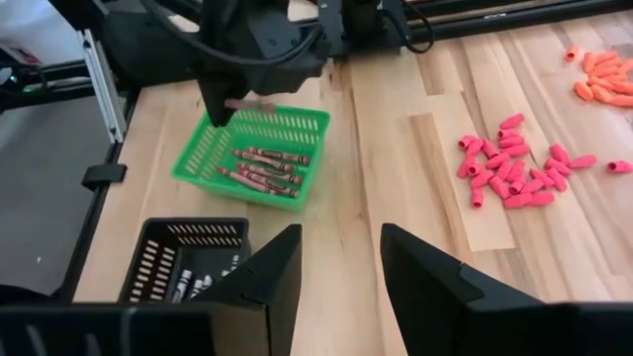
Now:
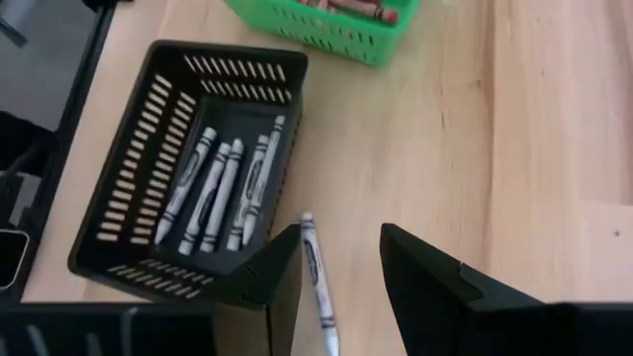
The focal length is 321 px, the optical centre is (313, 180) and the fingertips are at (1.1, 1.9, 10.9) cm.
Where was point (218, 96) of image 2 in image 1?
[190, 246]
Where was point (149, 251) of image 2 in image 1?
out of view
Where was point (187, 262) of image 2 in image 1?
out of view
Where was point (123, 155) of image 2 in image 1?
[129, 296]
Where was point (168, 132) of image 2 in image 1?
[157, 277]
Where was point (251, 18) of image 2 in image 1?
[210, 191]
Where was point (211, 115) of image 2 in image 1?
[186, 260]
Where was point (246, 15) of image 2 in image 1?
[206, 190]
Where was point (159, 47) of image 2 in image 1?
[151, 223]
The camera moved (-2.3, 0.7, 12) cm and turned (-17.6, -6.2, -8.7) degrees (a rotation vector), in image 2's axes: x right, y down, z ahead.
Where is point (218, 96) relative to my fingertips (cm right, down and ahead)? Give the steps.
Same point in image 1: (190, 246)
Lens distortion: small
Without the rotation = (190, 246) rotated by (17.6, 6.2, 8.7) degrees = (228, 130)
Disparity in y = 130 - 96 = 34 px
Pixels from centre = 130 - 180 = -50 px
Depth = (focal length * move down - pixels from centre * move ahead) / disparity = (321 * 0.7 - (-50) * 12) / 34 = (224.7 - (-600)) / 34 = 824.7 / 34 = 24.3 cm
Right of the camera = (x - centre x) * depth / focal length = (218 - 313) * 24.3 / 321 = -7.2 cm
Down from the camera = (y - centre y) * depth / focal length = (96 - 180) * 24.3 / 321 = -6.4 cm
From the fingertips = (right, down, depth) - fingertips = (-7.2, -6.4, 24.3) - (1.1, 1.9, 10.9) = (-8.3, -8.3, 13.4) cm
Between the fingers? no
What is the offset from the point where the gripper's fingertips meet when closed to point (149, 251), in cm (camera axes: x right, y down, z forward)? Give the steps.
Same point in image 1: out of view, so can't triangulate
Depth by eye ~ 22.4 cm
Right of the camera ~ -11.6 cm
Down from the camera ~ 5.0 cm
From the fingertips = (right, down, depth) - fingertips = (-11.6, 5.0, 22.4) - (1.1, 1.9, 10.9) = (-12.7, 3.1, 11.5) cm
Between the fingers? no
